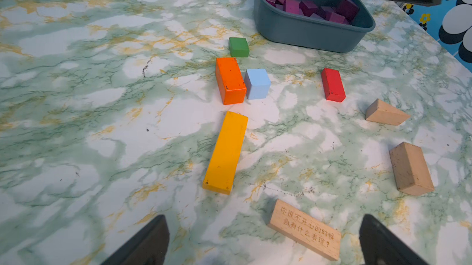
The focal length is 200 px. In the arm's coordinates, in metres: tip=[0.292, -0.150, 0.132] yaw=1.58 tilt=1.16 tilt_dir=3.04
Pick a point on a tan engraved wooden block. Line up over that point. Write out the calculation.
Tan engraved wooden block: at (294, 223)
Where the gripper would land: (228, 252)
Error right in the picture ≈ 0.064 m
Error up in the picture ≈ 0.024 m
Picture right, in the arm's axes = (cos(yaw), sin(yaw)) = (cos(1.58), sin(1.58)) = (-0.009, 1.000)
Picture up, in the arm's axes = (-sin(yaw), cos(yaw)) = (-1.000, -0.009)
Move = error right × picture right + error up × picture up = 0.064 × (-0.009, 1.000) + 0.024 × (-1.000, -0.009) = (-0.025, 0.064) m
Goal = tip + move = (0.292, -0.150) + (-0.025, 0.064) = (0.267, -0.086) m
Length of the move = √((-0.025)² + 0.064²) = 0.069 m
Lined up already (within 0.02 m)? 0.069 ≥ 0.02, so no
